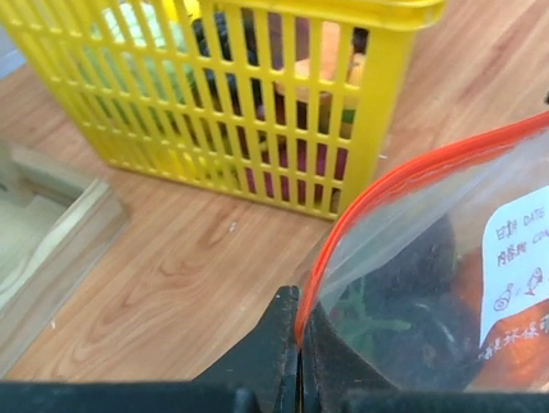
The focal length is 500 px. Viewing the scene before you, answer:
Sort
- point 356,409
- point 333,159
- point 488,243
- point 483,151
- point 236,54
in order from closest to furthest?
point 356,409, point 483,151, point 488,243, point 236,54, point 333,159

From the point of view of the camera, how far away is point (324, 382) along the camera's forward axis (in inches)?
3.11

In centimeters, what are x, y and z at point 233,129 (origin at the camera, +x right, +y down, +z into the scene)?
(-3.0, -5.5, 36.8)

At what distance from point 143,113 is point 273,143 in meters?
0.10

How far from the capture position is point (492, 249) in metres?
0.18

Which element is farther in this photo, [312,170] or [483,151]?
[312,170]

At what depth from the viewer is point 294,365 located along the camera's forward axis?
0.09 m

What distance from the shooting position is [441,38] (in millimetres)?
592

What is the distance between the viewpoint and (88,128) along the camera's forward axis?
43.8cm

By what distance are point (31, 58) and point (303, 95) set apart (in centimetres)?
20.8

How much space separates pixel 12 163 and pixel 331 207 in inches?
10.84

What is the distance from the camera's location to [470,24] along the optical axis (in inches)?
23.91

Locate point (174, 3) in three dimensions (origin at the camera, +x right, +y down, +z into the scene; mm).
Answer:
(-54, -110, 282)

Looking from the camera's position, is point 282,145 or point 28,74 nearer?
point 282,145

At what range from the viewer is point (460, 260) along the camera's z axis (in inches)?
7.00

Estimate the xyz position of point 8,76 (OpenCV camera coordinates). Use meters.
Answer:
(-0.305, -0.148, 0.596)

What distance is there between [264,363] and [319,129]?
10.69 inches

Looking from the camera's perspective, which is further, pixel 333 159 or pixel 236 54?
pixel 333 159

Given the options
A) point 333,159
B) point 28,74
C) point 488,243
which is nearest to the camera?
point 488,243

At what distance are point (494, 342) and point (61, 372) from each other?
314 mm

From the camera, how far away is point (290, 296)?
0.454 ft

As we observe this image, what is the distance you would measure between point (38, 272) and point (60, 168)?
3.89 inches

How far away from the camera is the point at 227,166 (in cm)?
41.4
